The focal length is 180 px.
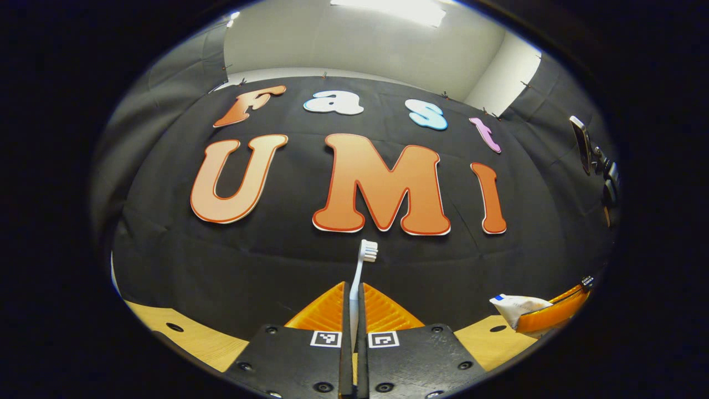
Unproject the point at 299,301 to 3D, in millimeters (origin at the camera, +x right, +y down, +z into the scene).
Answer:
(-111, 214, 295)

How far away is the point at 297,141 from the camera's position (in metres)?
0.472

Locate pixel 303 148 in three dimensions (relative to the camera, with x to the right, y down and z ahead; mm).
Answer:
(-146, -188, 462)

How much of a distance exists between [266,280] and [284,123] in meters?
0.526

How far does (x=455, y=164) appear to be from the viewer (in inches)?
20.31

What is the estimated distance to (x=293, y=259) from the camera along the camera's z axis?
333 mm

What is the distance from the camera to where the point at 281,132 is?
18.95 inches

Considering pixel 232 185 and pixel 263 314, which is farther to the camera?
pixel 232 185

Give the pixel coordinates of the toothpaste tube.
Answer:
(518, 308)

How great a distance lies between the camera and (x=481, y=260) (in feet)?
1.276

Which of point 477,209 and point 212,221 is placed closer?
point 212,221

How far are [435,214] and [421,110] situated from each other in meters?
0.550

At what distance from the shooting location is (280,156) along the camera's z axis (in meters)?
0.441

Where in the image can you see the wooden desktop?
(189, 341)

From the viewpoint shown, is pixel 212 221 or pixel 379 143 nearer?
pixel 212 221

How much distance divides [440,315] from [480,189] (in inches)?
18.11

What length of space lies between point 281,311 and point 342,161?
0.431m

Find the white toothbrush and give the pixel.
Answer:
[355, 289]

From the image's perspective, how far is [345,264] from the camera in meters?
0.343

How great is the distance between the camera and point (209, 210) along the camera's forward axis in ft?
1.115
